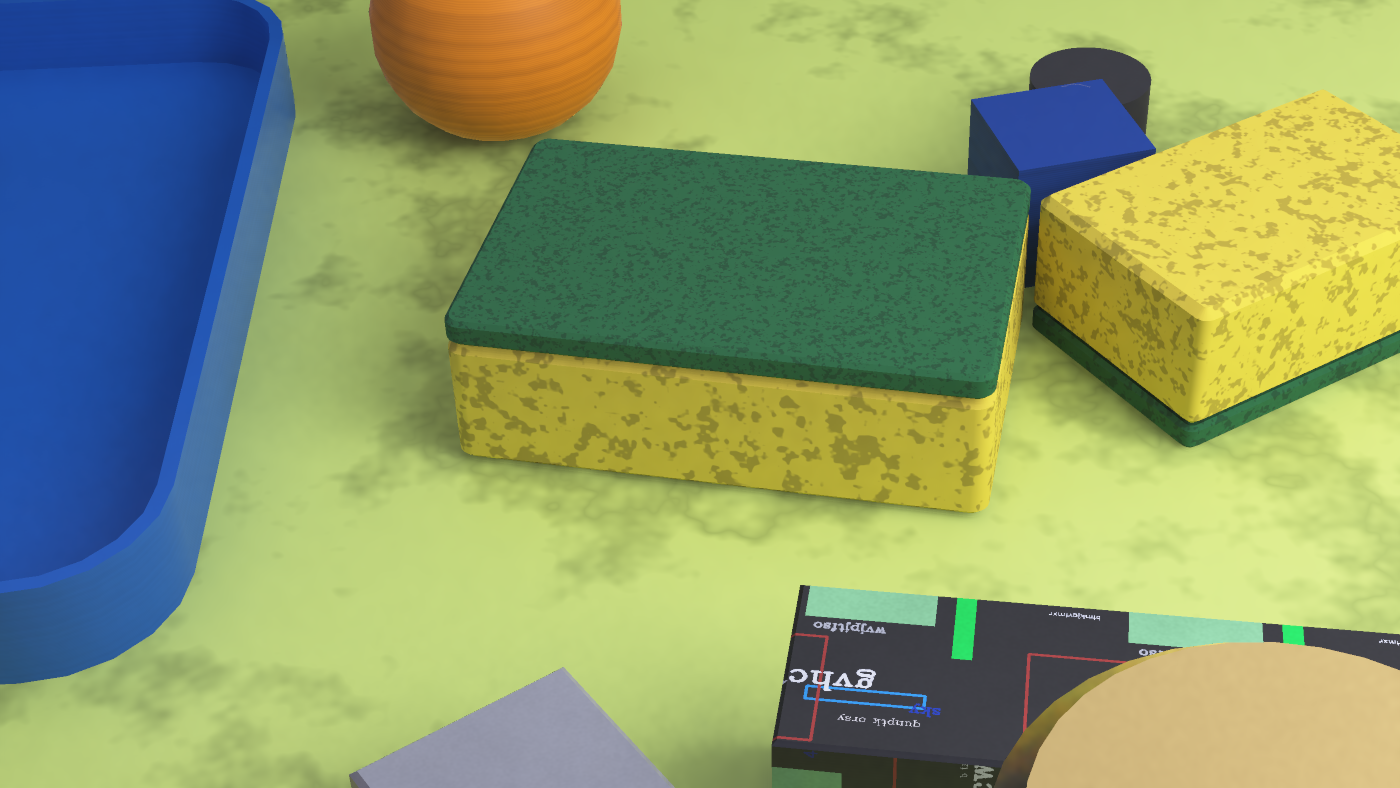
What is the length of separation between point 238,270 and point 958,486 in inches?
6.95

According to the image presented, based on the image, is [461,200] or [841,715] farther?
[461,200]

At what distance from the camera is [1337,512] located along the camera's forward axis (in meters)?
0.459

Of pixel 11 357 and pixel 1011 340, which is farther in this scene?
pixel 11 357

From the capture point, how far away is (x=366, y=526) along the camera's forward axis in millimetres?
466

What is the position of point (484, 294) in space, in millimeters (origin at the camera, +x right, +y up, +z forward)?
(-45, 21, 466)

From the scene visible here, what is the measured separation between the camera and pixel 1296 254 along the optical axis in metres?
0.469

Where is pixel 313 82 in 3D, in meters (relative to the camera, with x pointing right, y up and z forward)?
(-0.107, 0.086, 0.613)

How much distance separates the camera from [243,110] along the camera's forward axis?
23.49 inches

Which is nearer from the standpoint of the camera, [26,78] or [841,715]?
[841,715]

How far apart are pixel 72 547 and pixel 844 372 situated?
163mm

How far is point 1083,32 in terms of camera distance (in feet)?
2.036

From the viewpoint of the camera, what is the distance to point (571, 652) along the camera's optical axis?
1.424ft

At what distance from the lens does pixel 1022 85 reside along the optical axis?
0.599 metres

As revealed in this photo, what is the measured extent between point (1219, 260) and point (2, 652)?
0.259 meters

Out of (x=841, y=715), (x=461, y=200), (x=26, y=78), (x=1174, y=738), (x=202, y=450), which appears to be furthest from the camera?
(x=26, y=78)

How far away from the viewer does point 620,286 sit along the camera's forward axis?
1.532ft

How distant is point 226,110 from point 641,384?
0.195 metres

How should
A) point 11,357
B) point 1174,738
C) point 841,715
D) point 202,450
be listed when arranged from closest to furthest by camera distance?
1. point 1174,738
2. point 841,715
3. point 202,450
4. point 11,357

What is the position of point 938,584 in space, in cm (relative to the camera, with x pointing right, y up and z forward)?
(4.8, -3.8, 44.6)

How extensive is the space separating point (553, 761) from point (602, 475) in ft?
0.363

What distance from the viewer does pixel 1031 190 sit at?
50.8cm

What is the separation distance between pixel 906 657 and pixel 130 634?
0.161 m
